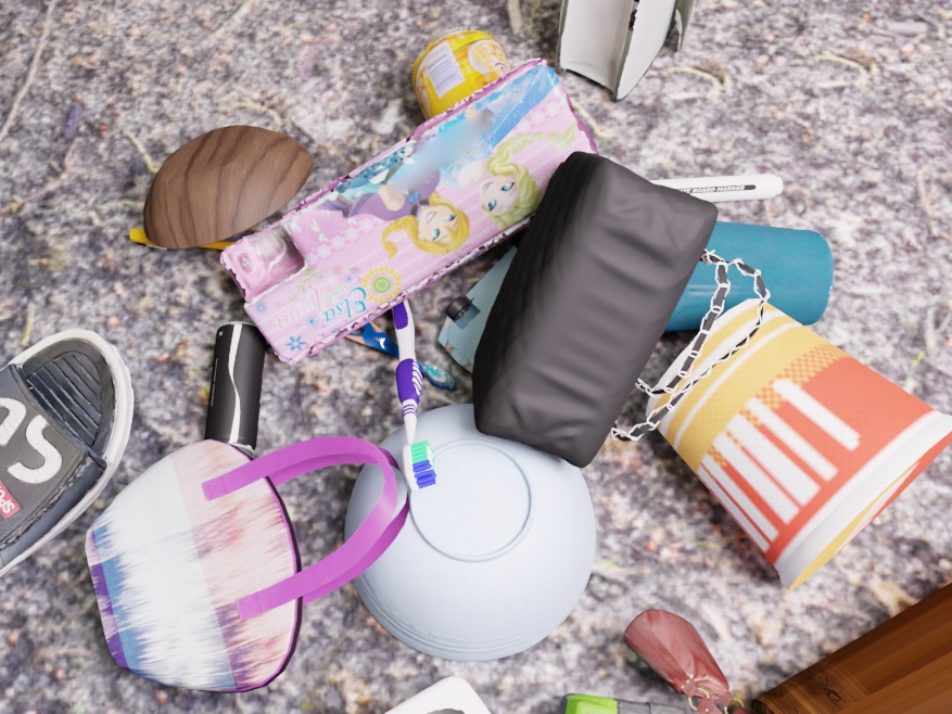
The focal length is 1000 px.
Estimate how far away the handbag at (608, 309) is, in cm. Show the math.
Edges: (644, 178), (512, 441)
Real size ≈ 16.1 cm
Apparent size = √((644 - 512)² + (441 - 178)²) = 294 px
Distance = focal length · real size / apparent size = 1000 · 16.1 / 294 = 54.8 cm
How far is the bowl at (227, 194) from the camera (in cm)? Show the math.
Edges: (146, 236), (306, 148)
Real size ≈ 11.7 cm
Apparent size = √((306 - 146)² + (236 - 148)²) = 183 px
Distance = focal length · real size / apparent size = 1000 · 11.7 / 183 = 63.9 cm
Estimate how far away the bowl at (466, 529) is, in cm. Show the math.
Edges: (524, 445), (440, 658)
Real size ≈ 12.9 cm
Apparent size = √((524 - 440)² + (658 - 445)²) = 229 px
Distance = focal length · real size / apparent size = 1000 · 12.9 / 229 = 56.3 cm
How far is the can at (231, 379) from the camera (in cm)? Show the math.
Edges: (242, 322), (229, 443)
Real size ≈ 7.5 cm
Apparent size = √((242 - 229)² + (443 - 322)²) = 122 px
Distance = focal length · real size / apparent size = 1000 · 7.5 / 122 = 61.5 cm
